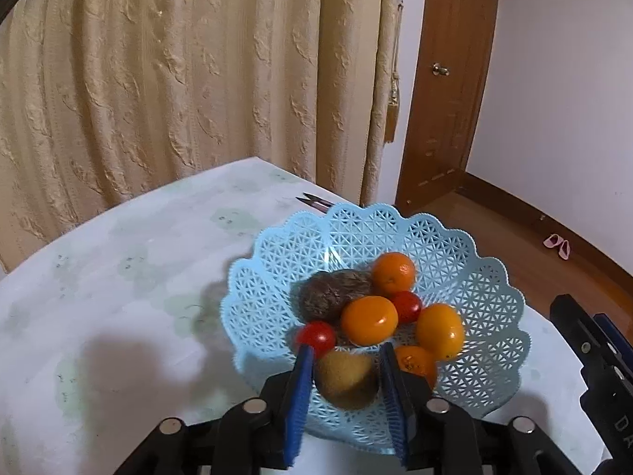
the round orange breadth (mm) = 38
the brown fuzzy kiwi at (346, 381) to the dark wrinkly fruit at (323, 294) dist (mm) = 106
closest between the brown fuzzy kiwi and the round orange = brown fuzzy kiwi
the dark wrinkly fruit camera depth (mm) = 208
the blue basket depth value (mm) = 226
